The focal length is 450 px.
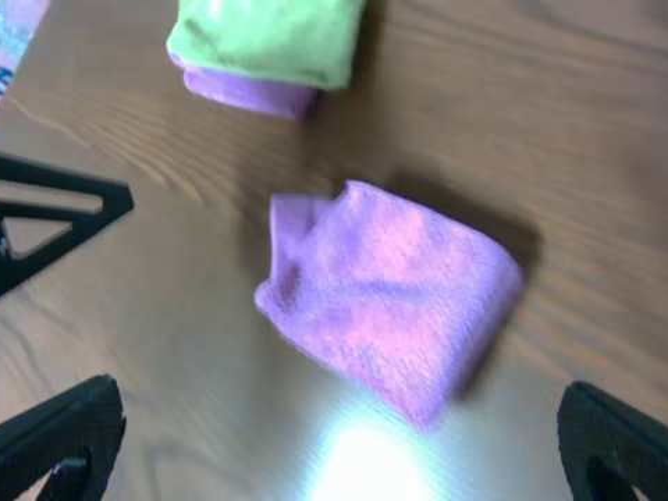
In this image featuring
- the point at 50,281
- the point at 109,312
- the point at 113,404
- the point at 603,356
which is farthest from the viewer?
the point at 50,281

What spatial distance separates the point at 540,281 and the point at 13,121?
748mm

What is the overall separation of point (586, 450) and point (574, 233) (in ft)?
0.726

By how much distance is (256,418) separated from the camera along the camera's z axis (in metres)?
0.348

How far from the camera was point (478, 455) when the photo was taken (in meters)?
0.271

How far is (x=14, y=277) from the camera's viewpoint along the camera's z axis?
19.0 cm

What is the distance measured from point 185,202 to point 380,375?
274 mm

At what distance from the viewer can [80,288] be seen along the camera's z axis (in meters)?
0.485

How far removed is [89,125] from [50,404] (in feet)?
1.884

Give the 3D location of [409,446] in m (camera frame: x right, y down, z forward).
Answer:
(0.049, 0.126, 0.291)

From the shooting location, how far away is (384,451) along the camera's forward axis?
298 millimetres

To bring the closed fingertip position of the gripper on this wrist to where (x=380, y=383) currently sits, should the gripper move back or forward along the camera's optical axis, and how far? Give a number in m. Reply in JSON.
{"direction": "forward", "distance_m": 0.168}

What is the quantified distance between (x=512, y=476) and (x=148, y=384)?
1.016 feet

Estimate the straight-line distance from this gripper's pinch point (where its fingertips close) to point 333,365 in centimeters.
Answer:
18.9

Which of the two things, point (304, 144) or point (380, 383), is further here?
point (304, 144)

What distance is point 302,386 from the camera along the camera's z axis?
33.6 cm

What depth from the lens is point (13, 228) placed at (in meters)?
0.585

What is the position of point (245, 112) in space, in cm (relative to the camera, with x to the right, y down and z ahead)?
(-8.5, -13.3, 43.3)

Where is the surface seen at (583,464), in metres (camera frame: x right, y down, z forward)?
(0.047, 0.040, 0.084)

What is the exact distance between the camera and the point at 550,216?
284 millimetres

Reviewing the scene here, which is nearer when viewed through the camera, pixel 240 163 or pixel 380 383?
pixel 380 383

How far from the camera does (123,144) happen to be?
51.3 centimetres

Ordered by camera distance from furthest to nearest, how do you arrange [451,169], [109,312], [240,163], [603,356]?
[109,312], [240,163], [451,169], [603,356]

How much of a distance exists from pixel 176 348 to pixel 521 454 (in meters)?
0.288

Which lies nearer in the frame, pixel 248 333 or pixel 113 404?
pixel 113 404

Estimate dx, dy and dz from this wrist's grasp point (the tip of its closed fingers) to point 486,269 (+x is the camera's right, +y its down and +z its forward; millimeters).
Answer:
(84, -24, 154)

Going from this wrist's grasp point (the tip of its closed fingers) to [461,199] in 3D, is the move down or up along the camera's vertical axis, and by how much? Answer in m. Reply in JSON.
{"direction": "up", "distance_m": 0.070}
